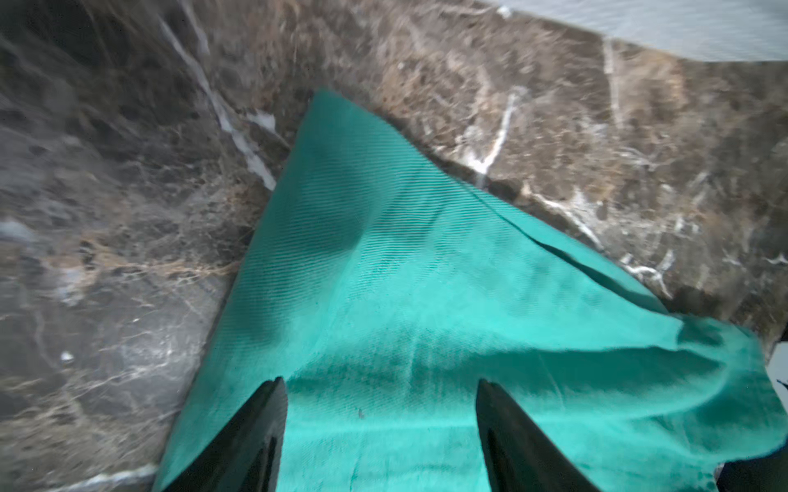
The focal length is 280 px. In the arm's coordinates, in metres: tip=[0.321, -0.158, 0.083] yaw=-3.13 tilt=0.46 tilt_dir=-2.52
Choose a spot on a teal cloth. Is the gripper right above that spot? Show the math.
Teal cloth: at (406, 289)
Spot straight below the gripper: (349, 322)
Offset right in the image ≈ 0.030 m
Offset up in the image ≈ 0.014 m
Image right, in the arm's axes = (cos(yaw), sin(yaw)) = (cos(-3.13), sin(-3.13)) = (-1.000, -0.012)
Image up, in the arm's axes = (-sin(yaw), cos(yaw)) = (0.012, -1.000)
Move = offset right * image right + offset up * image up = 0.030 * (-1.000, -0.012) + 0.014 * (0.012, -1.000) = (-0.030, -0.014) m
New position = tip + move = (0.321, -0.158) + (-0.030, -0.014) = (0.291, -0.172) m
Distance to move = sqrt((-0.030)^2 + (-0.014)^2) = 0.033 m
Lined up (within 0.02 m)? 0.033 >= 0.02, so no
